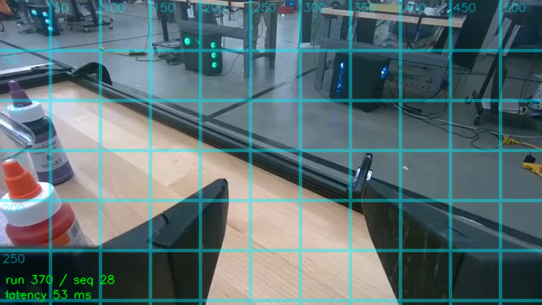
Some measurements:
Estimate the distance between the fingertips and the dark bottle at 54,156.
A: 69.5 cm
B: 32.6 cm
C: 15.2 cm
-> B
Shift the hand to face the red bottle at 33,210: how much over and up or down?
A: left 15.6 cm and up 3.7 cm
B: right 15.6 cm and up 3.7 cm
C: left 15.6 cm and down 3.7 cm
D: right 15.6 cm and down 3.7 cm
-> C
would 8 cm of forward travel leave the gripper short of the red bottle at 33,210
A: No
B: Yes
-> A
